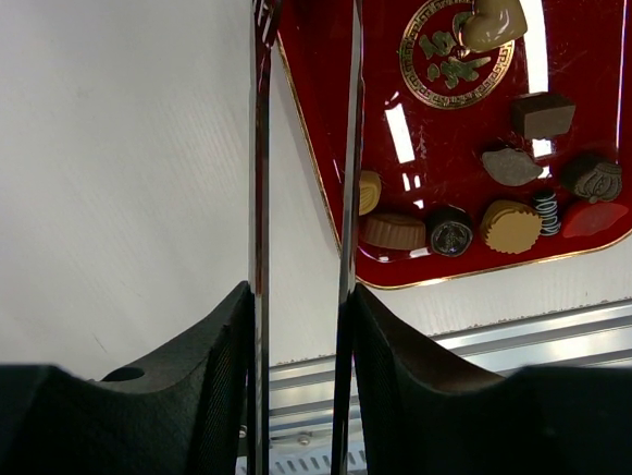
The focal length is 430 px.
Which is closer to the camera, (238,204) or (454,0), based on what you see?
(454,0)

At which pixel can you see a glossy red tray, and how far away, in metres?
(596, 57), 0.209 metres

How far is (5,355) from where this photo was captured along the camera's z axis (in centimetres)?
34.1

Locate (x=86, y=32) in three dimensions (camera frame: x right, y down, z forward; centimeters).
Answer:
(-12.0, -10.7, 22.0)

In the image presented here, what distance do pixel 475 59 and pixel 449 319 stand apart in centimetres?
16.5

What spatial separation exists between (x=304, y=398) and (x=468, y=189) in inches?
8.09

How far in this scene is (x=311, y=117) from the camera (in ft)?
0.723

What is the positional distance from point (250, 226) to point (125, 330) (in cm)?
13.8

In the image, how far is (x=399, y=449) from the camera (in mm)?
71

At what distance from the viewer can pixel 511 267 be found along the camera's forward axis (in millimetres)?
246

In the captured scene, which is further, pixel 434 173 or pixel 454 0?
pixel 434 173

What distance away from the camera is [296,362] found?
32.1 centimetres

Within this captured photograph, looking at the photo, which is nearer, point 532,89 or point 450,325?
point 532,89

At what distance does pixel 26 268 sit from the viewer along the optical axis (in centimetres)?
29.7

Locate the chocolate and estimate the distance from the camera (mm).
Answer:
(509, 226), 234 mm

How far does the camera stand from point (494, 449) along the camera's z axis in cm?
4.4

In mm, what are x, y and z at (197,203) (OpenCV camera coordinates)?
(-73, -21, 263)

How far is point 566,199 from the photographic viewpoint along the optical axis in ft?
0.788

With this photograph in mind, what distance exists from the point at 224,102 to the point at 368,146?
82mm
